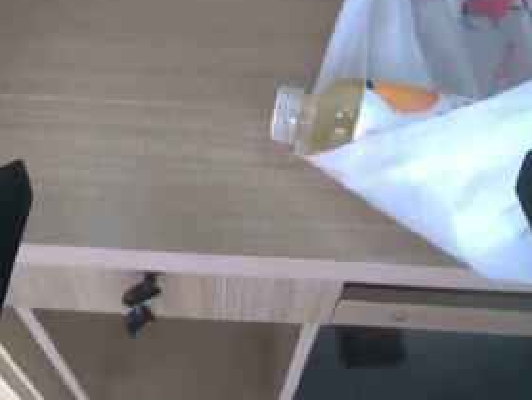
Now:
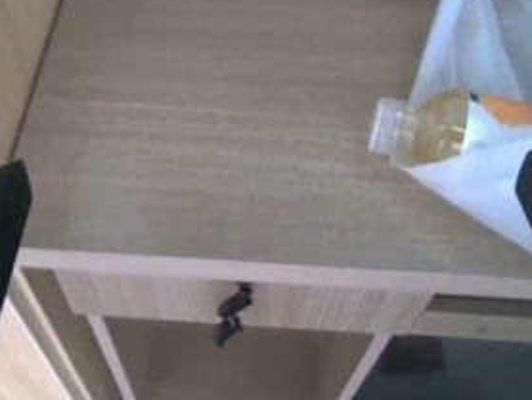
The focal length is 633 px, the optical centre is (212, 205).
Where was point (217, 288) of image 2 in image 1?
[126, 277]
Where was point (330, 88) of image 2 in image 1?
[243, 79]
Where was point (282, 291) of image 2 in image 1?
[193, 281]
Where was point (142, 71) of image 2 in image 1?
[57, 63]
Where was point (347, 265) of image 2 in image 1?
[244, 252]
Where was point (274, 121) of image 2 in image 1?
[184, 111]
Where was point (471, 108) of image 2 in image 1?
[366, 95]
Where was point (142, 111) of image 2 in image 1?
[53, 103]
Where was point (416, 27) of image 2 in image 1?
[335, 18]
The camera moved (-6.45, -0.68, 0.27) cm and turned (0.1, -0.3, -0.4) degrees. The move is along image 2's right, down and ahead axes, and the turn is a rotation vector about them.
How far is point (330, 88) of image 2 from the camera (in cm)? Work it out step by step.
Match in image 1: (243, 79)
Lens distortion: small
Without the rotation = (243, 79) rotated by (-0.1, 0.3, 0.4) degrees = (247, 80)
Disparity in x = 247 - 330 = -83 px
Pixels from centre = 247 - 212 = 35 px
Depth = (focal length · move right - pixels from centre · move ahead) / disparity = (633 · (-6.45) - 35 · 0.27) / (-83) = (-4082.85 - 9.45) / (-83) = -4092.3 / (-83) = 49.3 cm
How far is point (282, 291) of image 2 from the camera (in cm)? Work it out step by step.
Match in image 1: (193, 281)
Lens distortion: small
Without the rotation = (193, 281) rotated by (-0.1, 0.3, 0.4) degrees = (196, 282)
Disparity in x = 196 - 282 = -86 px
Pixels from centre = 196 - 212 = -16 px
Depth = (focal length · move right - pixels from centre · move ahead) / disparity = (633 · (-6.45) - (-16) · 0.27) / (-86) = (-4082.85 - (-4.32)) / (-86) = -4078.53 / (-86) = 47.4 cm
